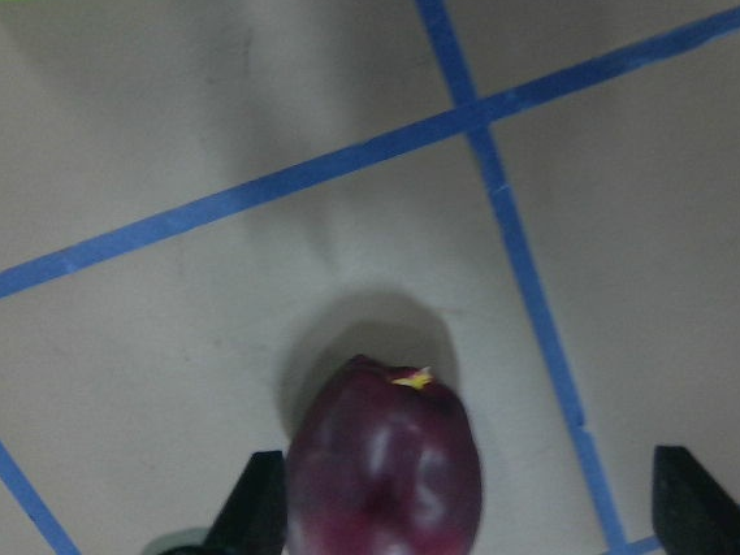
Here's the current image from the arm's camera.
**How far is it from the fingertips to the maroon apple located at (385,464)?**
About 6.6cm

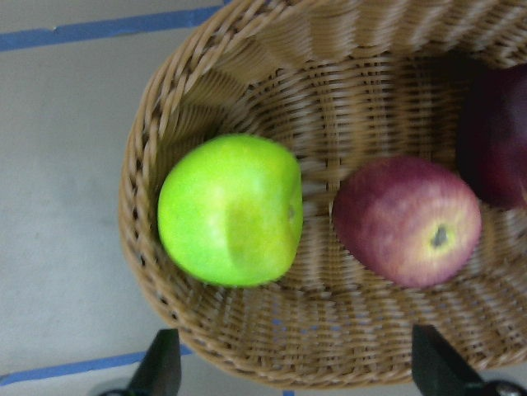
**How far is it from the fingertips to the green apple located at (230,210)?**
About 6.5cm

